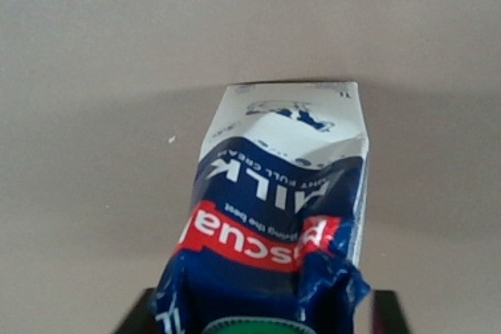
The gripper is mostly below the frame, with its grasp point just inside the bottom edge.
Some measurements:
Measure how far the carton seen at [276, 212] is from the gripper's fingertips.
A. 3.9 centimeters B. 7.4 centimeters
A. 3.9 centimeters
